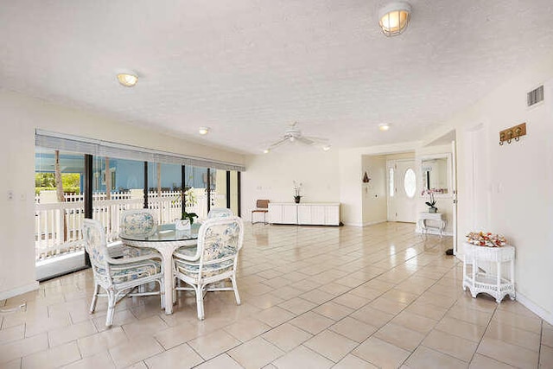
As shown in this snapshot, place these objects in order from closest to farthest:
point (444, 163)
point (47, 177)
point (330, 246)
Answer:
point (47, 177) → point (330, 246) → point (444, 163)

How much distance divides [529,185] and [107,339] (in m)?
3.97

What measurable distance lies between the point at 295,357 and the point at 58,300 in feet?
8.90

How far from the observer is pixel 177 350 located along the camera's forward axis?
1.99 m

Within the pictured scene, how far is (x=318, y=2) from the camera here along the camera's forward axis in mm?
1688

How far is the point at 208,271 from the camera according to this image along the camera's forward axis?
259cm

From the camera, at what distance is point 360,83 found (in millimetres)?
3033

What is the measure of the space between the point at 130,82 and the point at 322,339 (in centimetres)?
294

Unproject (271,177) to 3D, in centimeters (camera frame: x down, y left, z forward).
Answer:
(-23, 16, 894)

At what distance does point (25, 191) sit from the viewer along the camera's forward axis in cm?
332

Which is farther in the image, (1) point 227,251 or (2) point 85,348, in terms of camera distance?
(1) point 227,251

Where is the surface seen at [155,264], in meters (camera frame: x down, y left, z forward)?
(0.80, 1.22, 2.71)

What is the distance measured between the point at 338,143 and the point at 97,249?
5.71 metres

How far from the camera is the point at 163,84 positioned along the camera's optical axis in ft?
9.75

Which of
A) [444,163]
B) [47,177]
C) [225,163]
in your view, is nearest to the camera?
[47,177]

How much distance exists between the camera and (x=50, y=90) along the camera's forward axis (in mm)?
3133

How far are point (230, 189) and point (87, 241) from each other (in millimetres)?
6513

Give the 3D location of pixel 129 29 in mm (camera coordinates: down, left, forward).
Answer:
(-1107, 1054, 1938)

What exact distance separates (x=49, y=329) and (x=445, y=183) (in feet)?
23.7

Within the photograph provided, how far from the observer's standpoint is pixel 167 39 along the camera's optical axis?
207 cm

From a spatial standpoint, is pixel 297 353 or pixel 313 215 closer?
pixel 297 353

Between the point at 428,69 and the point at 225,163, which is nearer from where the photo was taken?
the point at 428,69

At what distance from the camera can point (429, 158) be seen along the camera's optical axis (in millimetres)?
6488
